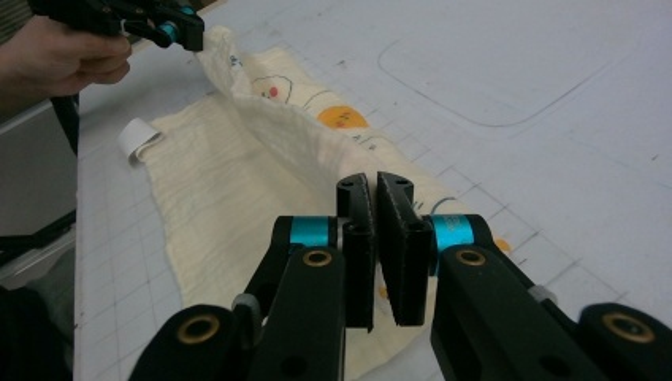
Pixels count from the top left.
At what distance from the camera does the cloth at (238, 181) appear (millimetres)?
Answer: 247 millimetres
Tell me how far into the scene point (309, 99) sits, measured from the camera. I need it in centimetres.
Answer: 27.6 centimetres
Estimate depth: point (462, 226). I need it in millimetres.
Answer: 82 millimetres
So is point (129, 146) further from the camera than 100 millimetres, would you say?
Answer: yes
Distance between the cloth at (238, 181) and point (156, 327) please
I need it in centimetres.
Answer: 10.4 centimetres
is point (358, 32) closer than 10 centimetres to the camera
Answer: no
